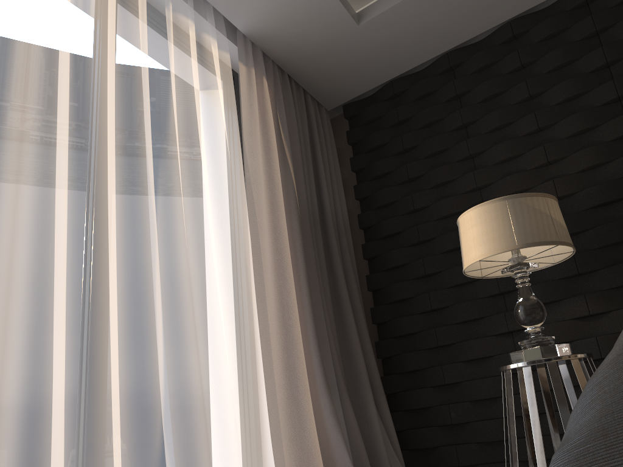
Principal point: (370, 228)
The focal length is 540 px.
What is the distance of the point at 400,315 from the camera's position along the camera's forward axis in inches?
121

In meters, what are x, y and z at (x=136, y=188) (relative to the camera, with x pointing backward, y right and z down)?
(-1.90, -0.83, -0.14)

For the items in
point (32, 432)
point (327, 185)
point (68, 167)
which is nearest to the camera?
point (32, 432)

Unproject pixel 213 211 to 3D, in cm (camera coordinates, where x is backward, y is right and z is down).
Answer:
(-236, -69, -7)

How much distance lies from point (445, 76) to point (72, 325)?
245cm

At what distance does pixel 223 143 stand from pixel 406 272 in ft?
4.18

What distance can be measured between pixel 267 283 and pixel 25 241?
1126mm

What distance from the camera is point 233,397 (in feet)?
7.04

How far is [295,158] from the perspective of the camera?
3008mm

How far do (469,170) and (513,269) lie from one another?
3.21 ft

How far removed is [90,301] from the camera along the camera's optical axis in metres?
1.61

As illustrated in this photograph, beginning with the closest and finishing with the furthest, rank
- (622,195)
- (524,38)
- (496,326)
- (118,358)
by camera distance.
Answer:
(118,358) → (622,195) → (496,326) → (524,38)

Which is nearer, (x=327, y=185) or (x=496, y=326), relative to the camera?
(x=496, y=326)

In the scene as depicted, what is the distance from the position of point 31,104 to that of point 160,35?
2.60 feet

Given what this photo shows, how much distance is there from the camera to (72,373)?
1552 mm

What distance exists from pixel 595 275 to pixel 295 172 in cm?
163

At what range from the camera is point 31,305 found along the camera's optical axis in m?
1.45

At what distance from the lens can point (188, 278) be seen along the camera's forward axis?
2.02 m

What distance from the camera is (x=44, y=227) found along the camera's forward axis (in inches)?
60.0

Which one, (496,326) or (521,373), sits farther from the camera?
(496,326)

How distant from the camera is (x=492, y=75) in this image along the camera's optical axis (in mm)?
3072

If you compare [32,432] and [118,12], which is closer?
[32,432]

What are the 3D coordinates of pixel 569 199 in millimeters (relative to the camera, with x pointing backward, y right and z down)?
(-2684, 997, -146)
